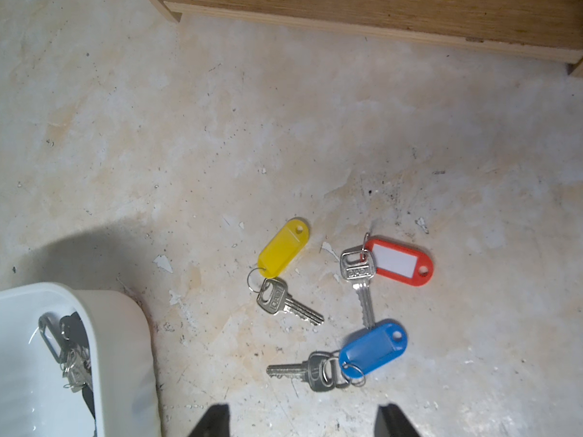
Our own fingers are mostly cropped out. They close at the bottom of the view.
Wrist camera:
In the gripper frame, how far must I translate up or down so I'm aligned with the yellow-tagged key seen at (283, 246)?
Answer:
Down: 1.0 in.
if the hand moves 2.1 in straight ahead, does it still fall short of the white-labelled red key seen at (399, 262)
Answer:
Yes.
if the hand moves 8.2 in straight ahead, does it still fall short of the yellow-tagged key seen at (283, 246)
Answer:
No.
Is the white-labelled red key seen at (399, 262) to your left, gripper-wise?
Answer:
No.
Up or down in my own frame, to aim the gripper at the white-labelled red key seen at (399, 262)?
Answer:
Down.
